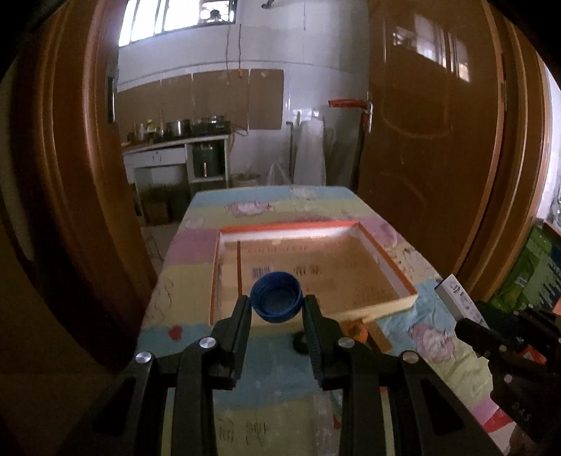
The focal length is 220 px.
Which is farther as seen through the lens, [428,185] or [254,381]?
[428,185]

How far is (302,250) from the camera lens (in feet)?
1.330

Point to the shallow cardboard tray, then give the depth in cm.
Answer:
[403, 306], 27.1 cm

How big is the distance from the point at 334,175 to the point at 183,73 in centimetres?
178.9

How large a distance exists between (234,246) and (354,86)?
7.784ft

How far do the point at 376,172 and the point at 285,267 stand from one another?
0.926 metres

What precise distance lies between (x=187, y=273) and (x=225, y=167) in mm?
1536

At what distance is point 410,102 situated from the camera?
665 mm

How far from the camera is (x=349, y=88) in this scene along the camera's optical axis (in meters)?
1.919

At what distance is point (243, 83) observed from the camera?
5.747 feet

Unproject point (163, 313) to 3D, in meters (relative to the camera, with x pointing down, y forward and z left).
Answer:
(0.120, 0.259, 0.168)

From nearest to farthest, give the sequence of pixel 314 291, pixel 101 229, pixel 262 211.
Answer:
pixel 101 229 < pixel 314 291 < pixel 262 211

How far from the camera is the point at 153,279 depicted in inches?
12.47

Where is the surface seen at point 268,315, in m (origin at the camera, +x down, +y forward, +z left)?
(0.049, 0.114, 0.007)

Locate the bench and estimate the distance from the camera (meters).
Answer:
(196, 281), 0.324 meters

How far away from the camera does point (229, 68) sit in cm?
164.4

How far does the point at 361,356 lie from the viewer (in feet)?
0.217

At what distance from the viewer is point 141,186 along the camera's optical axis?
1.635 metres

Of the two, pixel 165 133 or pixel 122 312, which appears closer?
pixel 122 312
